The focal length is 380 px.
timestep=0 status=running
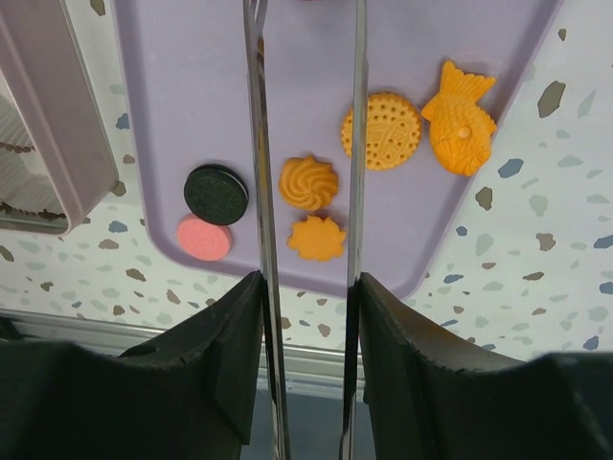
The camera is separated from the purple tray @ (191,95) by 23.4cm.
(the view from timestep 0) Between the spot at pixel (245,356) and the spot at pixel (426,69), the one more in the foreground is the spot at pixel (245,356).
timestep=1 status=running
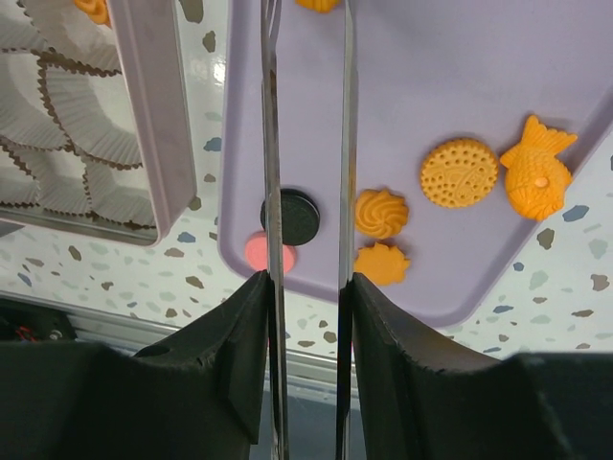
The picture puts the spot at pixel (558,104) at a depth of 21.3cm.
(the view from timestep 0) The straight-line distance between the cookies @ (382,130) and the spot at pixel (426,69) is 4.0cm.
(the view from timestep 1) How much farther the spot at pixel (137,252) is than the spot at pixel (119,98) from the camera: 10.6cm.
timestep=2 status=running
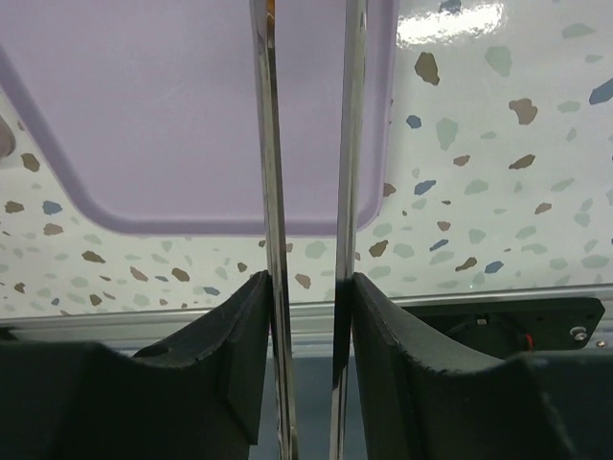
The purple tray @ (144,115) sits 23.0cm from the camera.
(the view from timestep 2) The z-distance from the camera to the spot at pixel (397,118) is 22.3cm.
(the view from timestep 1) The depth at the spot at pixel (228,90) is 23.6cm.
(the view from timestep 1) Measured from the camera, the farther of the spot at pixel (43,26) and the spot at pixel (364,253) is the spot at pixel (364,253).
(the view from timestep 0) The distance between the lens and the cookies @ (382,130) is 22.2cm.
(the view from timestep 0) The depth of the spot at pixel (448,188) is 25.3cm.
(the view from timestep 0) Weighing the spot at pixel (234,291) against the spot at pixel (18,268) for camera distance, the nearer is the spot at pixel (234,291).
